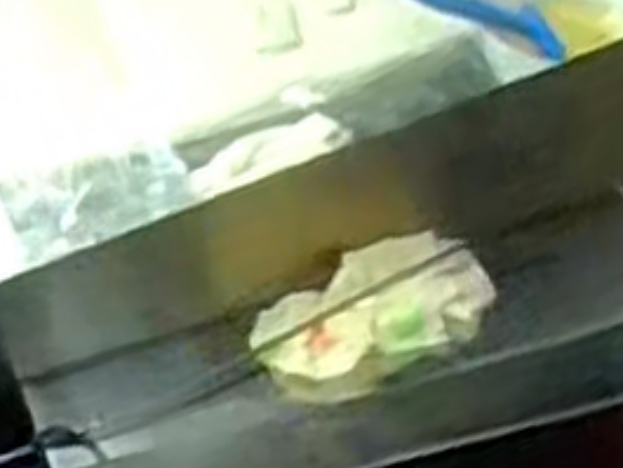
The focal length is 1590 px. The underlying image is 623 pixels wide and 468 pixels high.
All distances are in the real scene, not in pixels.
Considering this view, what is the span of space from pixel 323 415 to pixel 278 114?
211mm

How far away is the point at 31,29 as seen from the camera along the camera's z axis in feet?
3.191

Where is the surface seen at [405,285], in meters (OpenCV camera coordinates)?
(0.054, 0.030, 0.913)

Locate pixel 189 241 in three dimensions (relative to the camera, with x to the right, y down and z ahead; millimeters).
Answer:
(-65, 4, 855)

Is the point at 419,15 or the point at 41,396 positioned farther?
the point at 419,15

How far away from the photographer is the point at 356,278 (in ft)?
2.979

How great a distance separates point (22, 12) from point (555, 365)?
15.21 inches

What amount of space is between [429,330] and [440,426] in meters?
0.097

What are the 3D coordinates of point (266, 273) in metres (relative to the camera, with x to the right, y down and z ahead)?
(-0.025, 0.022, 0.895)

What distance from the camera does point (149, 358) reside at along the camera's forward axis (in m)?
0.890

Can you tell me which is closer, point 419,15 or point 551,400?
point 551,400

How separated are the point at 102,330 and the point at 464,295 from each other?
0.678 ft

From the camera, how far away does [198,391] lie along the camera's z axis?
877mm

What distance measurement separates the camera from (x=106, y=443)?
82.9cm

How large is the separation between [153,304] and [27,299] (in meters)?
0.074

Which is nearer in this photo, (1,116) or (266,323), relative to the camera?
(266,323)

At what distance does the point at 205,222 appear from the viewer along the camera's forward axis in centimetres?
84.8

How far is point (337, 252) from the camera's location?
0.909 meters

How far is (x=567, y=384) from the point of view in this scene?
834mm

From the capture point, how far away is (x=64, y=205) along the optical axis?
85.5cm

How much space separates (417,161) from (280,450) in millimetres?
196
